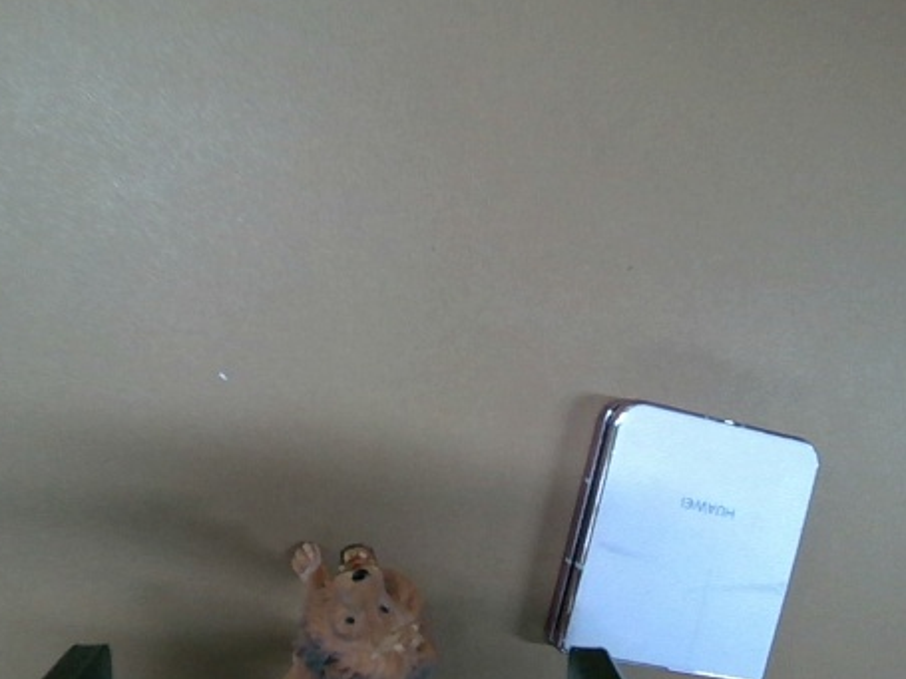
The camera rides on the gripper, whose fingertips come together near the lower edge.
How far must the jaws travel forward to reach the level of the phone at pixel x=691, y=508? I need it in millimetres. I'd say 86 millimetres.
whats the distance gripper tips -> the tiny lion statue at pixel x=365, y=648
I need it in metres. The fingertips are 0.011 metres from the tiny lion statue at pixel x=365, y=648.
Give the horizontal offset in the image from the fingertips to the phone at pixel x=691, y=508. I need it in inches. It's 4.2 inches right.
